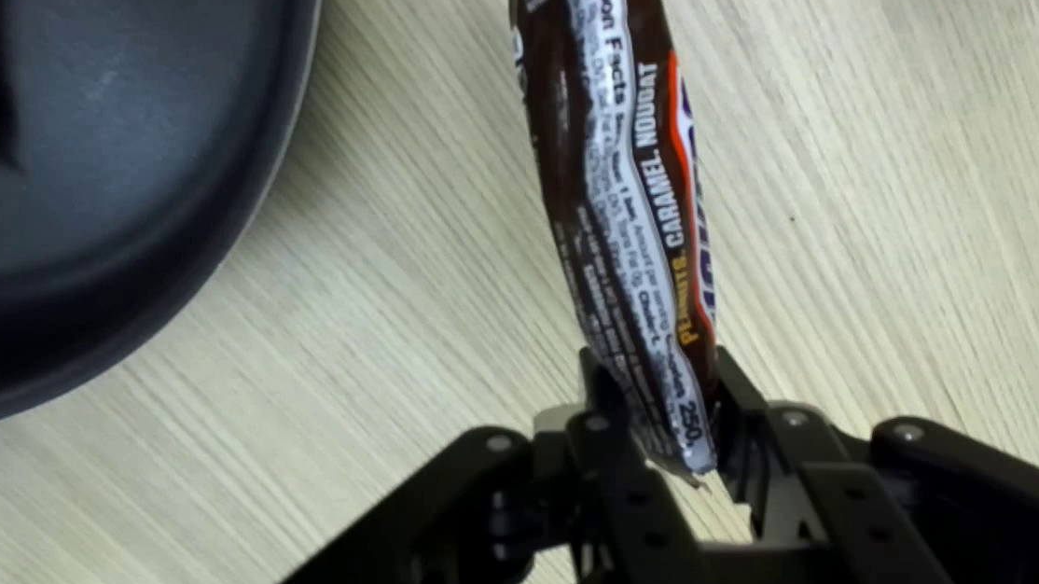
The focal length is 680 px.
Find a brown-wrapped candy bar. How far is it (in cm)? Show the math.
Location: (630, 177)
Endpoints: (556, 245), (705, 214)
Size in pixels = sqrt((705 - 556)^2 + (245 - 214)^2) = 152 px
Physical size: about 3.1 cm
Depth = focal length * physical size / size in pixels = 680 * 3.1 / 152 = 13.9 cm
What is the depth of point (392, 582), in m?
0.089
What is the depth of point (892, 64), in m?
0.218
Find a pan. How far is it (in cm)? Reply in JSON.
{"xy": [163, 312], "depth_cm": 17.4}
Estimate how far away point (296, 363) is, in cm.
24.6
